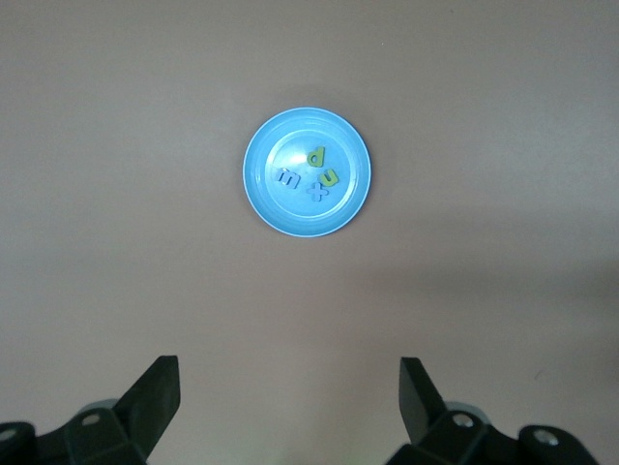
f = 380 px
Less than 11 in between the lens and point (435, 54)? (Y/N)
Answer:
N.
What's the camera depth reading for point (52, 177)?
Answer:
Depth: 24.9 in.
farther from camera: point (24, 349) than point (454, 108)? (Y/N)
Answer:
Y.
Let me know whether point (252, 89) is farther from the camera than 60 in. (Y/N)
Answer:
N.
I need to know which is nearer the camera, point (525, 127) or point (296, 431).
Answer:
Looks like point (525, 127).
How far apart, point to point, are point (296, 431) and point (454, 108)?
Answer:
Looks like 24.2 in.
